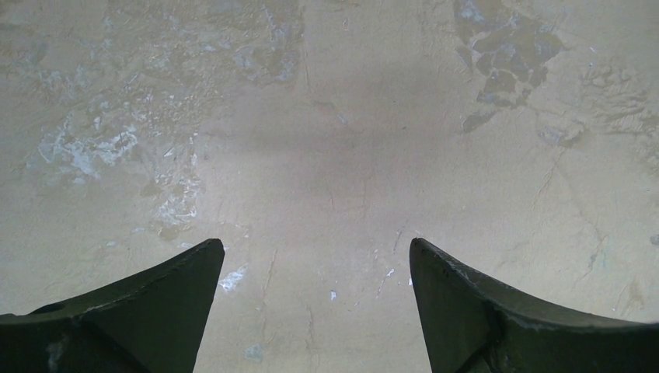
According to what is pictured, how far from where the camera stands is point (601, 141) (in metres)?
0.310

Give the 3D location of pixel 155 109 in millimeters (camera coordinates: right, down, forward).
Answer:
(-135, -61, 251)

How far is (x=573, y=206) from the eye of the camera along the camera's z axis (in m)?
0.316

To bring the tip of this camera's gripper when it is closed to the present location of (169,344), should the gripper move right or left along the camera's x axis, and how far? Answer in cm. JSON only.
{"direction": "left", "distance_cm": 4.1}

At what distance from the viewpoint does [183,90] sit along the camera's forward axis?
25.2 centimetres

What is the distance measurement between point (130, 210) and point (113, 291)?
20.1 centimetres

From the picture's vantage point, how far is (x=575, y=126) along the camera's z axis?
0.303 metres

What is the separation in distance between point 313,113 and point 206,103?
0.271 ft

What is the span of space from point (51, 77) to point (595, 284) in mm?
507

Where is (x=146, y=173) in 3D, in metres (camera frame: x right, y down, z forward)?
(-0.145, -0.013, 0.257)

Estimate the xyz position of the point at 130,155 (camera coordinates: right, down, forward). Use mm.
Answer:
(-155, -27, 253)

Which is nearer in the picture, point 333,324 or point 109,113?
point 109,113

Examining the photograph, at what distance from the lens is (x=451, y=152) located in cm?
29.0

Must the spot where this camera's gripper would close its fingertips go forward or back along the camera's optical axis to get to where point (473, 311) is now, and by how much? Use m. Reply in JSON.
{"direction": "back", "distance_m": 0.065}

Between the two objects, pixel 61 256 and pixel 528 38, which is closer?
pixel 61 256

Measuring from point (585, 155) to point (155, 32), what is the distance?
0.381 meters

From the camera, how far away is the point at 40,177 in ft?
0.808

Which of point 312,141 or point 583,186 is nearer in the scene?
point 312,141

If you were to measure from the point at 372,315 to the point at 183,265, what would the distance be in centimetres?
23.0

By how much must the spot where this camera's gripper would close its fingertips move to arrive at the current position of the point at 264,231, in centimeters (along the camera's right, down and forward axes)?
(-5.0, 1.1, 12.8)

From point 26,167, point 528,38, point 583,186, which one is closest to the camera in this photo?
point 26,167

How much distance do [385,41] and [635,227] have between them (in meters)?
0.308

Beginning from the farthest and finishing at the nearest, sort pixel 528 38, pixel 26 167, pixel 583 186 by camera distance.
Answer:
pixel 583 186 > pixel 528 38 > pixel 26 167

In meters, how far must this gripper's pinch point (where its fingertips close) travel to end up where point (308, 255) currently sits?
0.141

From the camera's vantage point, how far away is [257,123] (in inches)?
10.37

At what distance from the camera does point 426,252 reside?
0.124m

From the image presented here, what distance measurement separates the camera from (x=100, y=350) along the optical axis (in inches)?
2.70
